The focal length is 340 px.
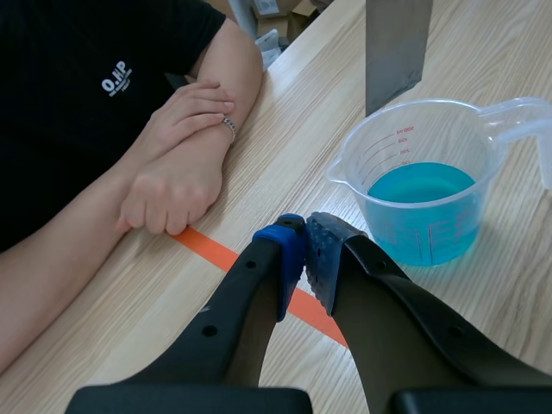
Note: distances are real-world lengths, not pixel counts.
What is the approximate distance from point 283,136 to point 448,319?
0.361 meters

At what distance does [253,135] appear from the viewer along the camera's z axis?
1.412ft

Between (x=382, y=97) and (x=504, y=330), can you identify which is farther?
(x=504, y=330)

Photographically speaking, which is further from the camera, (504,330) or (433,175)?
(433,175)

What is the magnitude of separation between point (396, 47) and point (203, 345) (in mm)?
161

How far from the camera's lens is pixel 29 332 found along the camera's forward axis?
33.3 cm

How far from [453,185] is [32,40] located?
0.472 m

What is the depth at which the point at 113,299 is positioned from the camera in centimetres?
34.4

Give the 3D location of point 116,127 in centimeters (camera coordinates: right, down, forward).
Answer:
(-22.5, -12.2, 46.9)

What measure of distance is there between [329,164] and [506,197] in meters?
0.156

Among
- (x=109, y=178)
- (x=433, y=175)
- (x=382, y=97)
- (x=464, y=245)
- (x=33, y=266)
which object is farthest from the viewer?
(x=109, y=178)

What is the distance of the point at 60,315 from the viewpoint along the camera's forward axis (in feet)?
1.176

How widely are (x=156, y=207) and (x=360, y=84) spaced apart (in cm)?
27.8

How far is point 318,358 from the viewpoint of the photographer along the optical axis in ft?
0.763

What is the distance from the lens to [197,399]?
0.138 feet

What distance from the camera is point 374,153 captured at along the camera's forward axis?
0.248 meters

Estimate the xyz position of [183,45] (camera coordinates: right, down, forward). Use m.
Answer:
(-0.138, -0.246, 0.490)

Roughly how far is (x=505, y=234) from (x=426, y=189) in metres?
0.062

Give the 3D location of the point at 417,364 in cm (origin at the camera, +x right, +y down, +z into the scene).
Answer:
(2.8, 3.0, 6.7)

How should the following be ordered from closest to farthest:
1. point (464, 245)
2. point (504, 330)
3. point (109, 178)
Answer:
point (504, 330) → point (464, 245) → point (109, 178)

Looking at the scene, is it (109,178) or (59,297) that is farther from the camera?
(109,178)

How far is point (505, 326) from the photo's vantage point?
20.2 cm

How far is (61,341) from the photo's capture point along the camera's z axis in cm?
33.5
